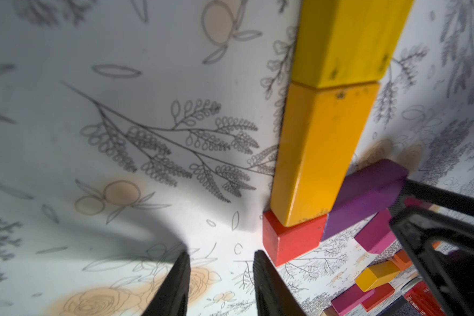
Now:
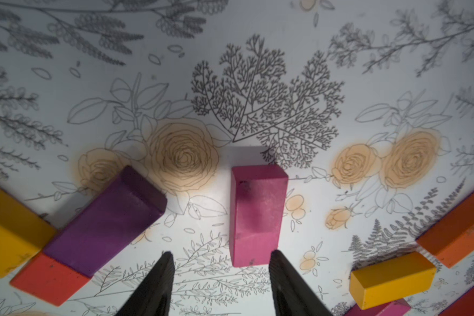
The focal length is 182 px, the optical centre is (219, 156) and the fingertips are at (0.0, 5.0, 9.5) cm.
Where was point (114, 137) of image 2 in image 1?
[401, 137]
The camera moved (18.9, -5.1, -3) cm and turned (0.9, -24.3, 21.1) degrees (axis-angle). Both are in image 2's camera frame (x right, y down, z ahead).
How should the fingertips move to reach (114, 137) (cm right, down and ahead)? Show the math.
In image 1: (401, 137)
Lens distortion: small
Without the rotation = (401, 137) rotated by (-0.9, 24.3, -21.1) degrees = (642, -22)
Parallax in x = 642 − 114 = 528 px
Pixels from centre = 642 − 219 = 423 px
Depth = (focal length × move right − pixels from centre × move ahead) ÷ parallax = (182 × 18.9 − 423 × (-3)) ÷ 528 = (3439.8 − (-1269)) ÷ 528 = 4708.8 ÷ 528 = 8.9 cm
Right of the camera = (x − centre x) × depth ÷ focal length = (114 − 219) × 8.9 ÷ 182 = -5.1 cm
Down from the camera = (y − centre y) × depth ÷ focal length = (137 − 156) × 8.9 ÷ 182 = -0.9 cm
From the fingertips = (right, down, depth) − fingertips = (-5.1, -0.9, 8.9) − (0.0, 5.0, 9.5) = (-5.1, -5.9, -0.6) cm
Would closing now pinch that exact spot? no
